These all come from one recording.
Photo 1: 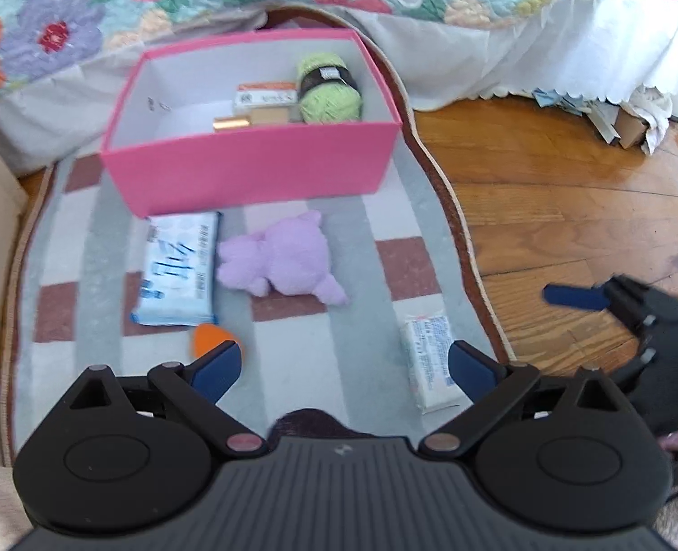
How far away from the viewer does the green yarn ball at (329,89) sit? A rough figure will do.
35cm
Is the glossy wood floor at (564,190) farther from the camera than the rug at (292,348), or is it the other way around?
the glossy wood floor
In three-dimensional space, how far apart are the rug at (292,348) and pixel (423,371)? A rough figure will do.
12cm
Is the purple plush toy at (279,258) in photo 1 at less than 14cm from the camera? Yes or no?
no
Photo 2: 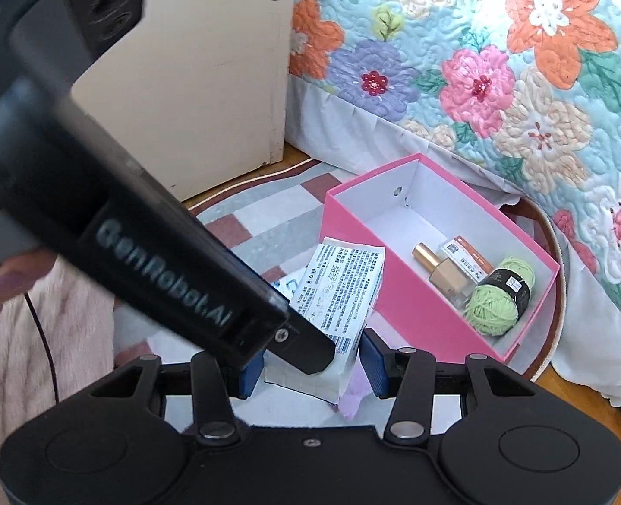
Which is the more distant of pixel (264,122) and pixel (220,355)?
pixel (264,122)
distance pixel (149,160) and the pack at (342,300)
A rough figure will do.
41cm
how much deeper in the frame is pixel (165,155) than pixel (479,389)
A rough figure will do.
37cm
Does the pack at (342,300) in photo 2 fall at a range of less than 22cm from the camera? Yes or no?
yes
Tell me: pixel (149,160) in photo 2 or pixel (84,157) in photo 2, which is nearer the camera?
pixel (84,157) in photo 2
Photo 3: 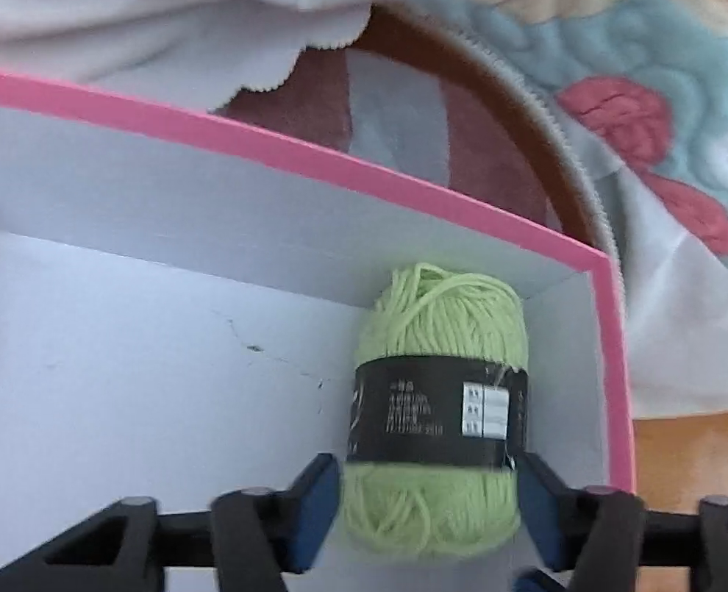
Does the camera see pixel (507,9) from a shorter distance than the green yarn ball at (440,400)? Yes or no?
yes
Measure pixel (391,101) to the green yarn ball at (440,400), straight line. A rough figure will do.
15cm
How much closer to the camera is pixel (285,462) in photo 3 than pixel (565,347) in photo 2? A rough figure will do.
12cm
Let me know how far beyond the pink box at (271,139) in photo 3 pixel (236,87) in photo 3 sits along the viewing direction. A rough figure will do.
7cm
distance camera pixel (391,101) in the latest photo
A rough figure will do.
26cm
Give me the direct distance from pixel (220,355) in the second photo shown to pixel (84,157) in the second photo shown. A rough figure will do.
5cm
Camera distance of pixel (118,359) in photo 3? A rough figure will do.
22cm
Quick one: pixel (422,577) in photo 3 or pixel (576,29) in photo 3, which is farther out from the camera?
pixel (422,577) in photo 3
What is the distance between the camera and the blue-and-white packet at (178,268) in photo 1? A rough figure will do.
29cm
